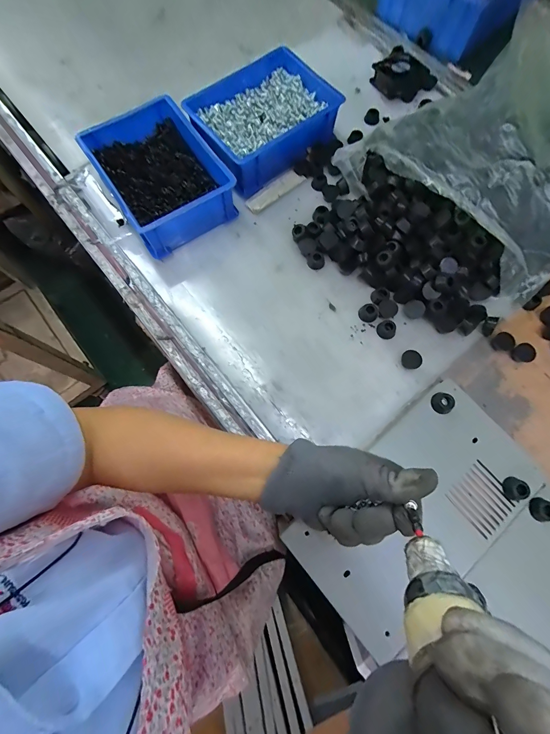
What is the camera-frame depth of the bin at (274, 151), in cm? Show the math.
Edges: (214, 152), (324, 79)
Physical span parallel to the image plane ≈ 20.5 cm
Span in the image = √((324 − 214)² + (152 − 79)²) = 132 px
Focal length ≈ 320 px
Distance = focal length × physical span ÷ span in the image = 320 × 20.5 ÷ 132 = 49.7 cm
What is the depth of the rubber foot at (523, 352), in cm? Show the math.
Edges: (510, 354), (536, 354)
Physical span parallel to the image plane ≈ 3.4 cm
Span in the image = 536 − 510 = 26 px
Distance = focal length × physical span ÷ span in the image = 320 × 3.4 ÷ 26 = 41.8 cm
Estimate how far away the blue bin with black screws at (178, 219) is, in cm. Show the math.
Edges: (126, 113), (203, 234)
Physical span parallel to the image plane ≈ 20.7 cm
Span in the image = √((203 − 126)² + (234 − 113)²) = 143 px
Distance = focal length × physical span ÷ span in the image = 320 × 20.7 ÷ 143 = 46.3 cm
